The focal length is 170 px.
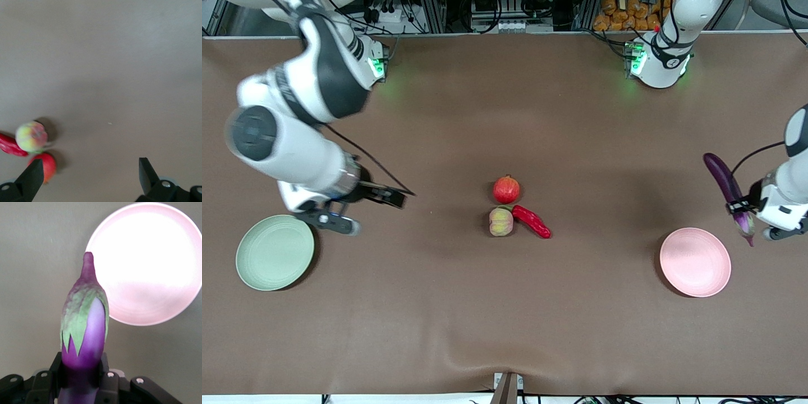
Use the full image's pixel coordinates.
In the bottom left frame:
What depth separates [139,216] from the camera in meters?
0.277

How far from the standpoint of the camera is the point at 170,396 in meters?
0.097

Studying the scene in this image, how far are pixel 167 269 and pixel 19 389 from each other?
0.282 metres

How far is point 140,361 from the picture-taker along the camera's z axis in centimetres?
34.4

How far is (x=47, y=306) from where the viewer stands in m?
0.331

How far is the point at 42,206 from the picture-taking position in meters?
0.293

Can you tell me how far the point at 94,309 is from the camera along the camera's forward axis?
0.395ft

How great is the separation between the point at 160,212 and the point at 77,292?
227 millimetres

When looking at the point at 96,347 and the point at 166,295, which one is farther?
the point at 166,295

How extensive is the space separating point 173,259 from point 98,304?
0.743ft

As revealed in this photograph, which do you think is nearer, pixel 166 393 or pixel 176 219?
pixel 166 393

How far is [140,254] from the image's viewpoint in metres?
0.297

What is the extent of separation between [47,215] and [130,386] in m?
0.304

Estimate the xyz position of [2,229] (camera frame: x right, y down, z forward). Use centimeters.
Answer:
(-18.5, -13.9, 30.4)

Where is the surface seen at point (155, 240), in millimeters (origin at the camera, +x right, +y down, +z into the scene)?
(93, -106, 290)

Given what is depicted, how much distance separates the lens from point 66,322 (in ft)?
0.397

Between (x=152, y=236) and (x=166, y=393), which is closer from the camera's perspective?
(x=166, y=393)
